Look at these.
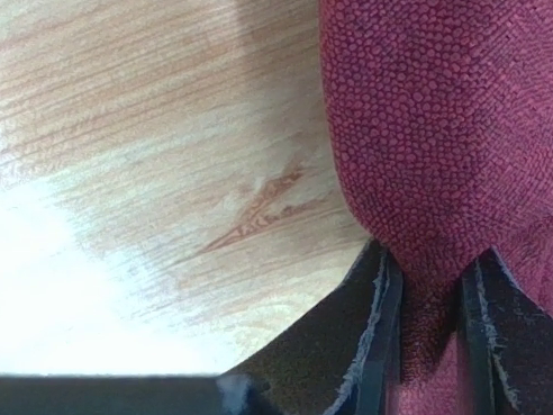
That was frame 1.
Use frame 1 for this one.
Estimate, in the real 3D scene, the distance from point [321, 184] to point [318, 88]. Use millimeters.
21 mm.

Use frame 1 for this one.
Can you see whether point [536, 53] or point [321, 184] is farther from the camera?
Point [321, 184].

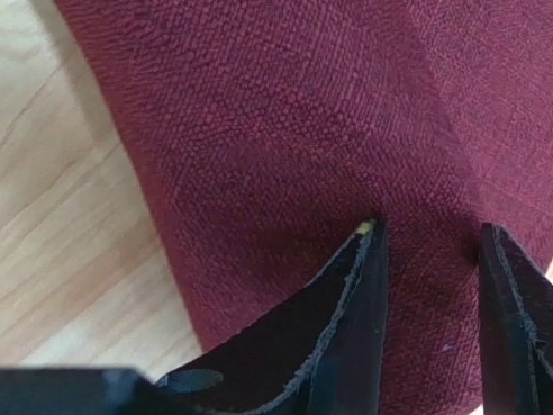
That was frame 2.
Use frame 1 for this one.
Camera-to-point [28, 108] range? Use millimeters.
119 mm.

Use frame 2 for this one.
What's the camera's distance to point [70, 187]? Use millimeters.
149 mm.

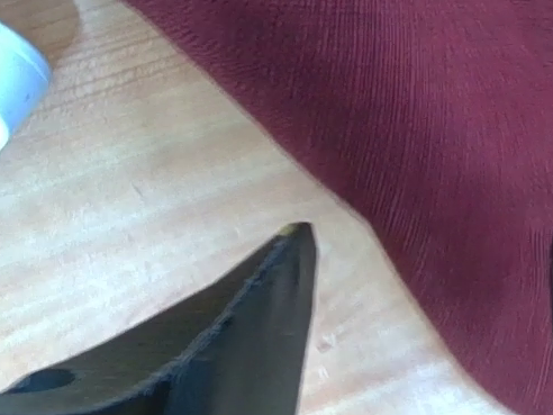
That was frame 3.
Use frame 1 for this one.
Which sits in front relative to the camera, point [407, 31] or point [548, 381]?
Point [548, 381].

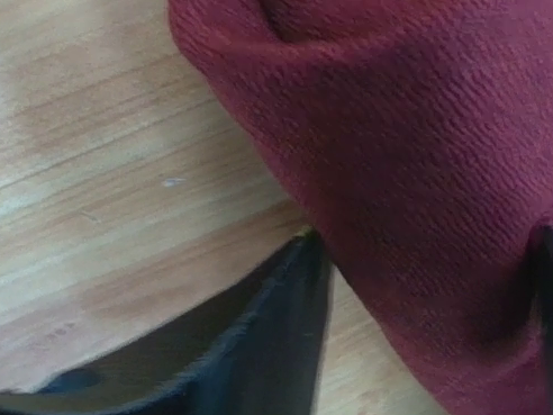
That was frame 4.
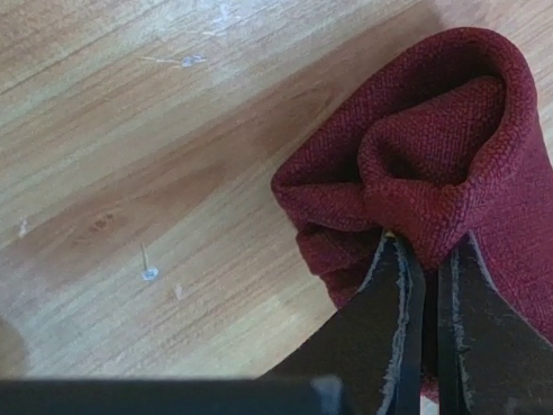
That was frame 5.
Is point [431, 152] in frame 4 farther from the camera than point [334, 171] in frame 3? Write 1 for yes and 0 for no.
0

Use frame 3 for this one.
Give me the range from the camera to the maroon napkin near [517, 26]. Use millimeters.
165 mm.

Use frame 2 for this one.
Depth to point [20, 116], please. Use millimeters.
142 mm.

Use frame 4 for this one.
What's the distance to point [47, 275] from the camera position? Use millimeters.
143 mm.

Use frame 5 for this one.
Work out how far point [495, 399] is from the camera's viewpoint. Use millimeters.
67 mm.

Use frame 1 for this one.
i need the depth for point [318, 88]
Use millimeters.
131 mm.

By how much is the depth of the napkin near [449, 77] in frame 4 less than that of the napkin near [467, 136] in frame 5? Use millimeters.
27 mm.

